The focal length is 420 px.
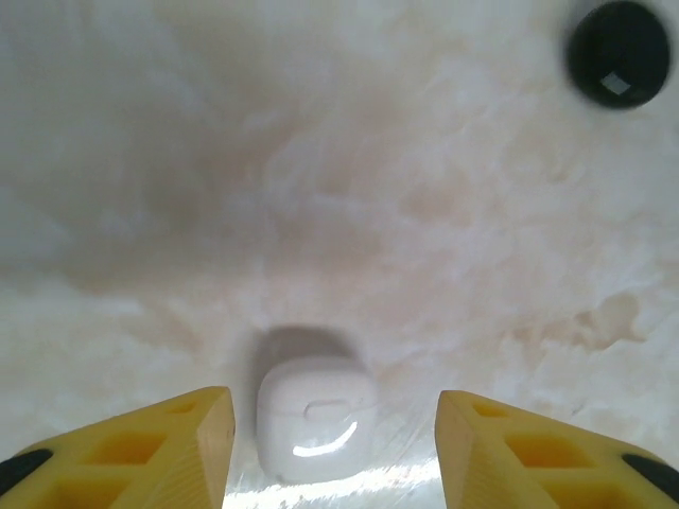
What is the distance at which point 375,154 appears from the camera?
0.173 m

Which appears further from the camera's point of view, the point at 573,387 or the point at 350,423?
the point at 573,387

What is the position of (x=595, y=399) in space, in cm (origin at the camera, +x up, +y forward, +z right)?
(-7.0, 20.4, 13.0)

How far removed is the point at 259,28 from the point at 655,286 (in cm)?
22.7

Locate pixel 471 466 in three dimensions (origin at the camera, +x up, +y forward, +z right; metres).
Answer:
(-0.037, 0.073, 0.025)

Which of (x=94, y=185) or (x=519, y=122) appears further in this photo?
(x=519, y=122)

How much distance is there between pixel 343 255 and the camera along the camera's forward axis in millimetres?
170

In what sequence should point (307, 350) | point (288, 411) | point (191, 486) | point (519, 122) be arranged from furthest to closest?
point (519, 122), point (307, 350), point (288, 411), point (191, 486)

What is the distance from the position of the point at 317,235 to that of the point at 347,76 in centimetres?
6.6

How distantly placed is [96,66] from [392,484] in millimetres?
200

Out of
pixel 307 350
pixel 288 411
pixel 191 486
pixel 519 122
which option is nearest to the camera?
pixel 191 486

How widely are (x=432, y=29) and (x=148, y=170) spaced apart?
5.19 inches

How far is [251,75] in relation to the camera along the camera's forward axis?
160 millimetres

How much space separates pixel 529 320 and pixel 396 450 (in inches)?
3.35

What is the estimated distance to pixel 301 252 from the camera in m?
0.166

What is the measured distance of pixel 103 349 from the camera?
0.485 ft

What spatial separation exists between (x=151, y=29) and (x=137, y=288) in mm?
95

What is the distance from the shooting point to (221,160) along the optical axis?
0.157 m

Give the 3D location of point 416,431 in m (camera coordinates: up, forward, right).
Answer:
(-0.075, 0.179, 0.036)

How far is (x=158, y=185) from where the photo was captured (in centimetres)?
15.2

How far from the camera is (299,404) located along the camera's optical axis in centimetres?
14.6

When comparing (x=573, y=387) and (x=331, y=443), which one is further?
(x=573, y=387)

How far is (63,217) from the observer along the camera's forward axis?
5.67 inches
